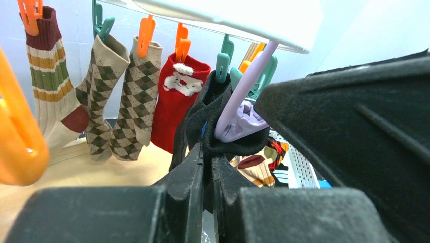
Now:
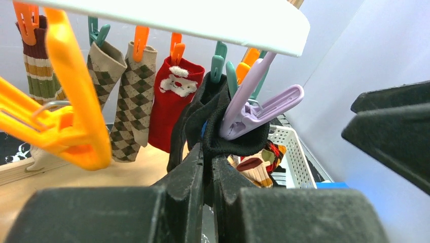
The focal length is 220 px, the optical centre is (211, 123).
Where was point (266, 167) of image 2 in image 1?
[269, 164]
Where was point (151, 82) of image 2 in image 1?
[155, 79]
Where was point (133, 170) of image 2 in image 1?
[135, 169]
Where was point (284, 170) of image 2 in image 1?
[287, 168]
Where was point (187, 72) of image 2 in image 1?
[192, 70]
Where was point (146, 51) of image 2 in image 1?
[151, 47]
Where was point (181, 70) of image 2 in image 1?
[185, 68]
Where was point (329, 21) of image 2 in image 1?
[335, 16]
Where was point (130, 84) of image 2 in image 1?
[134, 80]
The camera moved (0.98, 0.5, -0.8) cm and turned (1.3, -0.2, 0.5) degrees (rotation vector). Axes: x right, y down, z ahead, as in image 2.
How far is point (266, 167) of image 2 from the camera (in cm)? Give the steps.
Match in image 1: (269, 164)
Lens distortion: small
Corrected for the turn = (269, 164) rotated by (-1.3, 0.2, -0.5) degrees = (270, 169)
Disparity in x = 270 - 266 = 4 px, too small to triangulate
Estimated depth ~ 61.4 cm
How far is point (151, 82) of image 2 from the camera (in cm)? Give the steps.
Match in image 1: (155, 79)
Lens distortion: small
Corrected for the turn = (155, 79) rotated by (-1.3, 0.2, -0.5) degrees = (156, 85)
Disparity in x = 156 - 151 = 5 px, too small to triangulate
Estimated depth ~ 37.5 cm
